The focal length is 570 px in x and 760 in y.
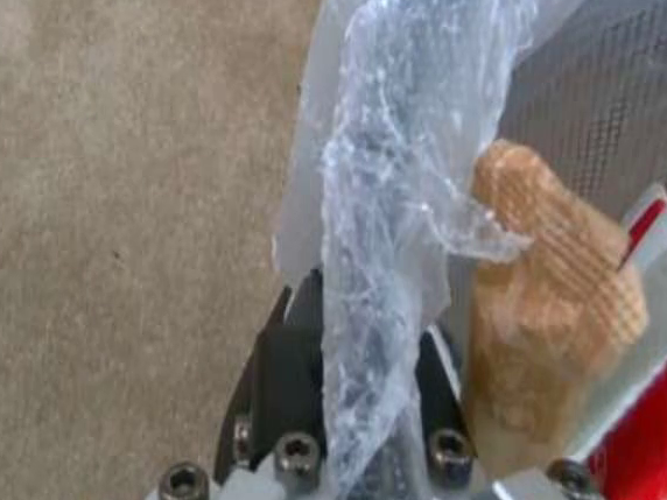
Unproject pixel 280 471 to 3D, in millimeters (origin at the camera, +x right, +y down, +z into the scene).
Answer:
(-9, 29, 96)

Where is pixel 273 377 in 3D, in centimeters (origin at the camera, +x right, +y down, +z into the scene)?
(-1.2, 1.9, 11.4)

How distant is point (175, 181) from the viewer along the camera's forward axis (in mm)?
474

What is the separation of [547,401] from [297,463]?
6.2 cm

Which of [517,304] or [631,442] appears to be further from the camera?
[631,442]

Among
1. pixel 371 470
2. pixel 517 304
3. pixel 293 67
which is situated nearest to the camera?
pixel 371 470

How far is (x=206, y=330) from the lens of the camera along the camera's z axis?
42.4 centimetres

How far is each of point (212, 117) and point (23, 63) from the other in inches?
6.47

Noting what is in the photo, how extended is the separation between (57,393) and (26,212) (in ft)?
0.385

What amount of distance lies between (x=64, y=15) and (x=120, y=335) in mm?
253

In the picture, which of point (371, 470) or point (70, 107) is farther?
point (70, 107)

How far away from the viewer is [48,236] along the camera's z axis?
0.416 m

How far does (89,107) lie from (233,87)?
0.131 metres

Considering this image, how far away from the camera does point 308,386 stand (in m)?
0.112

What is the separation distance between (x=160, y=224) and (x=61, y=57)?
15.6 cm

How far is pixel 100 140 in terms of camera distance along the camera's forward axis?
468 mm

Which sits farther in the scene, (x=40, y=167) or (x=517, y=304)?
(x=40, y=167)

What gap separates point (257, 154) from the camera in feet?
1.683

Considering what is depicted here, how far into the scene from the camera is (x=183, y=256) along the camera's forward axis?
44.5cm

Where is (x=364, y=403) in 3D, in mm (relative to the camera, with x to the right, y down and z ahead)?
(5, 20, 100)

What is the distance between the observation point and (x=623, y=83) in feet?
0.643

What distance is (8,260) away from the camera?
1.306 ft

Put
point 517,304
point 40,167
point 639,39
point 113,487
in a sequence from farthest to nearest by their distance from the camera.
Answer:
point 40,167
point 113,487
point 639,39
point 517,304
